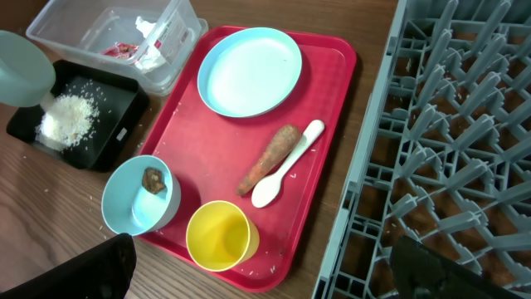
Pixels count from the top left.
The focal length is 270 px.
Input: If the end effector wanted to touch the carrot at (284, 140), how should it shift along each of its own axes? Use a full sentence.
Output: You'd move 29 millimetres to the right, 76 millimetres down and 277 millimetres forward.
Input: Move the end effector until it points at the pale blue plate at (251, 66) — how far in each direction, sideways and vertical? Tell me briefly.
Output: You'd go 23 millimetres to the left and 6 millimetres up.
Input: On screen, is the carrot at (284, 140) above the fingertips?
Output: Yes.
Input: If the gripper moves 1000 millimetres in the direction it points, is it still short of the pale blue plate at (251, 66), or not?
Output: no
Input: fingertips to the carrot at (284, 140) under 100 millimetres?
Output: no
